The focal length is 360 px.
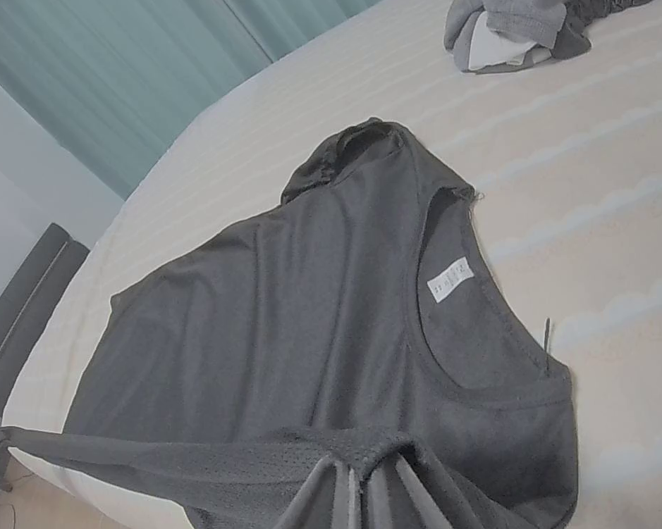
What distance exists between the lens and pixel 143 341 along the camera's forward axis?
1.479ft

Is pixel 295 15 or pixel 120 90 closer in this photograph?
pixel 295 15

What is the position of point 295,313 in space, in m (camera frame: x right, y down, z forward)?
(-0.031, 0.043, 0.314)

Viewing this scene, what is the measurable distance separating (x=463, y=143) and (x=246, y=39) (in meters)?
1.662

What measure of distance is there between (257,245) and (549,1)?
1.402ft

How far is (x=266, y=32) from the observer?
5.036 feet

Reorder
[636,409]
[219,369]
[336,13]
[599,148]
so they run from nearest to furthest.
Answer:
[636,409] < [599,148] < [219,369] < [336,13]

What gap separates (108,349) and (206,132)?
82.6 cm

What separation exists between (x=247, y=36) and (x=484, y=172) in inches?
67.15

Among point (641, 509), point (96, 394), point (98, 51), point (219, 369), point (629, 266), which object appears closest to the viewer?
point (641, 509)

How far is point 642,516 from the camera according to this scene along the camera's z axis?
106 millimetres

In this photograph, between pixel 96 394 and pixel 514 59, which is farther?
pixel 96 394

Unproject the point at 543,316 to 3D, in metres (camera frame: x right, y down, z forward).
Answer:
(0.125, 0.031, 0.195)

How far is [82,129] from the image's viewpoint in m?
2.069

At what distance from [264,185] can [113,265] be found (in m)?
0.485

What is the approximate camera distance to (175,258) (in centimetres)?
57.1

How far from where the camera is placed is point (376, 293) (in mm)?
270

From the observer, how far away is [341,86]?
2.086 feet

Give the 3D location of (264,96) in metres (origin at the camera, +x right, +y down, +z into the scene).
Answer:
(-0.188, -0.468, 0.959)

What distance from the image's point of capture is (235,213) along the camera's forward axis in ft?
1.758

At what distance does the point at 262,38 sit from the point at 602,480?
190.8 centimetres

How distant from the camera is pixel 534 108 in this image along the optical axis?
0.308 metres
